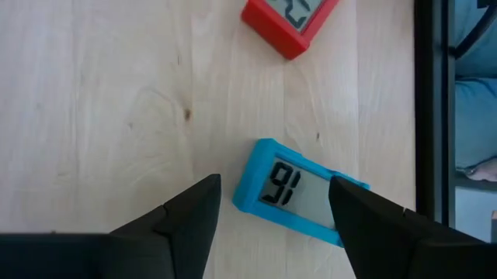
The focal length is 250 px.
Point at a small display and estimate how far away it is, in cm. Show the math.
Location: (296, 189)
Edges: (295, 214), (312, 174)
Size in the image = √((312 - 295)² + (214 - 174)²) = 43 px
Real size ≈ 2.2 cm
Depth = focal length × real size / size in the image = 250 × 2.2 / 43 = 12.8 cm
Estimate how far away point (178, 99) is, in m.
0.12
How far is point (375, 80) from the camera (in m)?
0.15
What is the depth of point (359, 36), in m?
0.15
